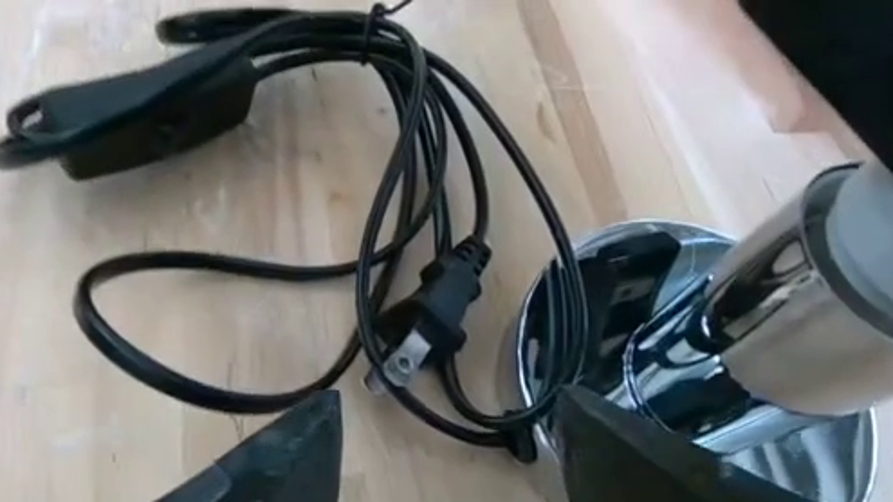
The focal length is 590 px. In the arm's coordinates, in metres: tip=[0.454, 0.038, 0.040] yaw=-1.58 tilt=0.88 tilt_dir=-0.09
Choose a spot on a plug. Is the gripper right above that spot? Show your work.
Plug: at (424, 325)
Going straight down, the gripper lands at: (421, 482)
Error right in the picture ≈ -0.001 m
Error up in the picture ≈ 0.037 m
Picture right, in the arm's axes = (cos(yaw), sin(yaw)) = (cos(-1.58), sin(-1.58)) = (-0.009, -1.000)
Picture up, in the arm's axes = (-sin(yaw), cos(yaw)) = (1.000, -0.009)
Move = error right × picture right + error up × picture up = -0.001 × (-0.009, -1.000) + 0.037 × (1.000, -0.009) = (0.037, 0.001) m
Target = tip + move = (0.454, 0.038) + (0.037, 0.001) = (0.491, 0.039) m
Length of the move = √(0.037² + 0.001²) = 0.037 m
Lined up (within 0.02 m)? 0.037 ≥ 0.02, so no
